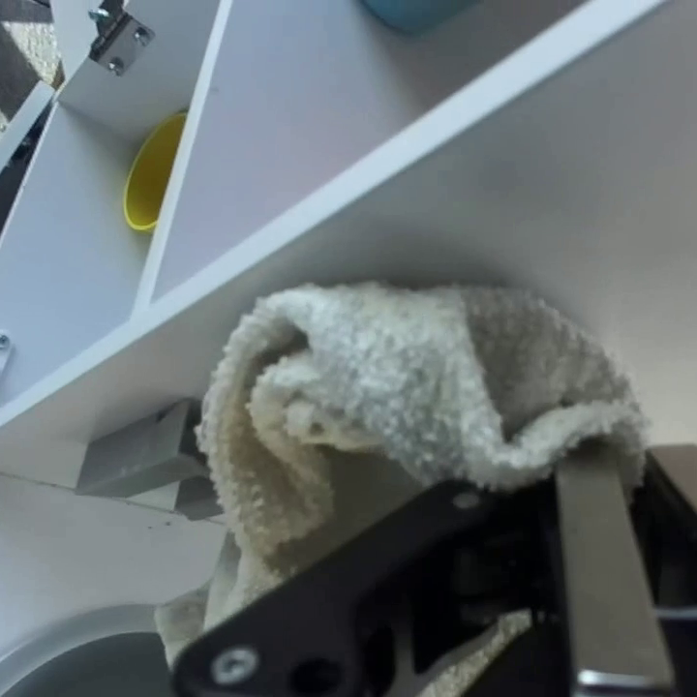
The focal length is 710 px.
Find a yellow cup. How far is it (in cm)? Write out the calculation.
Location: (154, 161)
Opposite edges: (134, 228), (164, 120)
Size in the image = sqrt((164 - 134)^2 + (228 - 120)^2) = 112 px
Real size ≈ 6.8 cm
Depth = focal length * real size / size in the image = 710 * 6.8 / 112 = 43.1 cm
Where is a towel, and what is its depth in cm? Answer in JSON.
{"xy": [446, 383], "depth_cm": 11.9}
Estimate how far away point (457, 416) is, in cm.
11.9
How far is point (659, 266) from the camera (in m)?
0.128
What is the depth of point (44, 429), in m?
0.216
